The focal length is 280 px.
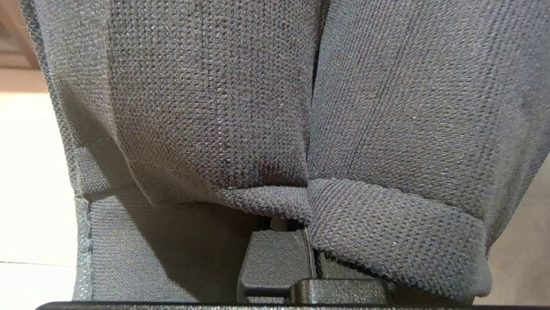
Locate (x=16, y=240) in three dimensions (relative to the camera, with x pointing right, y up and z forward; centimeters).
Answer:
(-63.8, -20.6, 67.4)

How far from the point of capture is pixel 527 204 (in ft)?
2.90

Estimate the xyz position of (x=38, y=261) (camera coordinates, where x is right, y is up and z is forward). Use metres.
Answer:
(-0.563, -0.249, 0.650)

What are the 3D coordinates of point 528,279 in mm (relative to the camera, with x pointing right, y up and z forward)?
(702, -341, 759)

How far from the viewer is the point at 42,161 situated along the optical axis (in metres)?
0.81

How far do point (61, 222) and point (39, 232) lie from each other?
0.162 feet

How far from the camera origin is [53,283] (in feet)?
2.05

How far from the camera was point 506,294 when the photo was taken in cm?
71.5

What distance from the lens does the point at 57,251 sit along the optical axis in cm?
66.8

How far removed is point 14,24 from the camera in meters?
0.90

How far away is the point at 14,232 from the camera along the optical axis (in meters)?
0.68

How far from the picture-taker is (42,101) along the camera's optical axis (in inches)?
37.05

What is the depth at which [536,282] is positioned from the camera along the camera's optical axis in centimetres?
76.1
